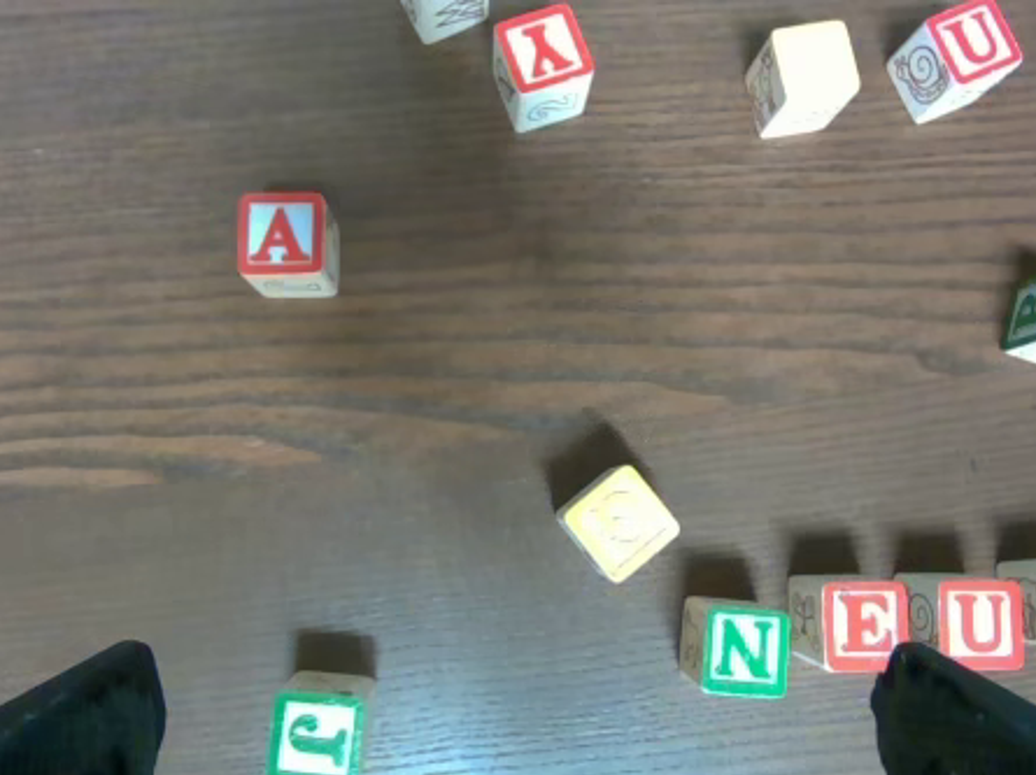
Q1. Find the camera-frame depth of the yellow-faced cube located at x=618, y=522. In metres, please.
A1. About 0.260m from the camera.

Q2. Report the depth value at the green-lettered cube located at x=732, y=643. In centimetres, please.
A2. It's roughly 25.7cm from the lens.

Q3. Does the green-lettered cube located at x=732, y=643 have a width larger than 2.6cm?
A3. yes

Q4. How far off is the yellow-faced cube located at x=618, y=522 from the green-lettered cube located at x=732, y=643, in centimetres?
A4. I'd say 5.6cm.

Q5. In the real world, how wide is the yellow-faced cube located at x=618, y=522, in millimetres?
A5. 31mm

